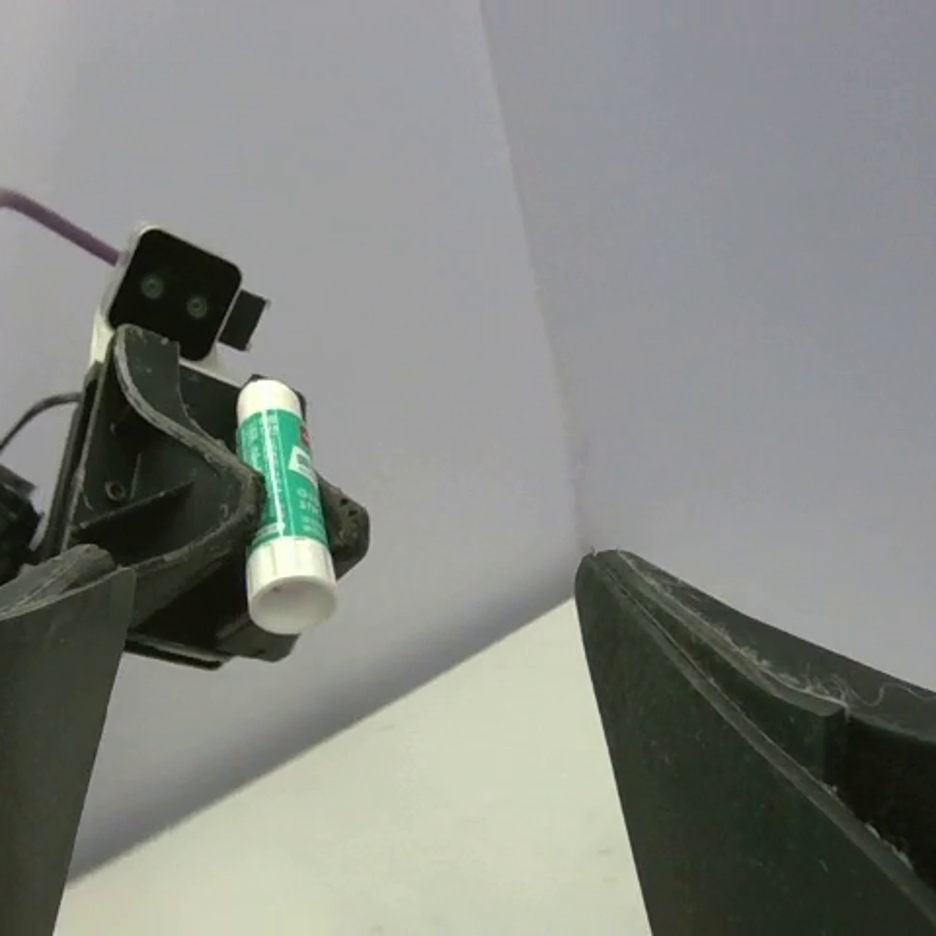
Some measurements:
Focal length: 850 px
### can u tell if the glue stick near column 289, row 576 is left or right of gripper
left

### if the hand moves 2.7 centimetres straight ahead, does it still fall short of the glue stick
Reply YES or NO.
NO

